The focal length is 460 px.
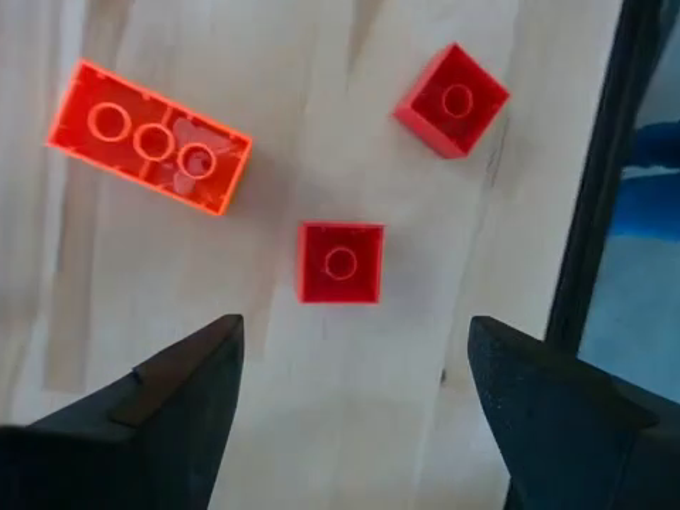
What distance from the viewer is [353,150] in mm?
200

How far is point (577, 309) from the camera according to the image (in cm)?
23.7

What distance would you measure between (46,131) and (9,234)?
0.043 metres

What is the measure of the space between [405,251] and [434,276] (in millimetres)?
19

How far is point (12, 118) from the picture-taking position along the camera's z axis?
169 mm

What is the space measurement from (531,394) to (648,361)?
1.513 meters

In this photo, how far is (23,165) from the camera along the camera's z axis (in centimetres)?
17.2

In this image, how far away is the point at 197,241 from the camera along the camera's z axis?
0.190 metres

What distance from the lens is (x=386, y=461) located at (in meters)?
0.224

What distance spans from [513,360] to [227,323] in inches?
2.29

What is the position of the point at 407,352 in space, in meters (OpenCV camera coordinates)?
(0.032, 0.046, 0.219)

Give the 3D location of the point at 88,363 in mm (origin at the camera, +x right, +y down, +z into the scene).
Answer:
(-105, 45, 186)

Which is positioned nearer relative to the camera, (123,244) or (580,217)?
(123,244)

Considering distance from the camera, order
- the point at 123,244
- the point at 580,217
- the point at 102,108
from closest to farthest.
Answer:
1. the point at 102,108
2. the point at 123,244
3. the point at 580,217

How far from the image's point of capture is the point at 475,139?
188 mm

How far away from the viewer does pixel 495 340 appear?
95 mm

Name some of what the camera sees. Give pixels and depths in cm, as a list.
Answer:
- small red block (342, 262): 18.4 cm

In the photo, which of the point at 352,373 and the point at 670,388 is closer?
the point at 352,373
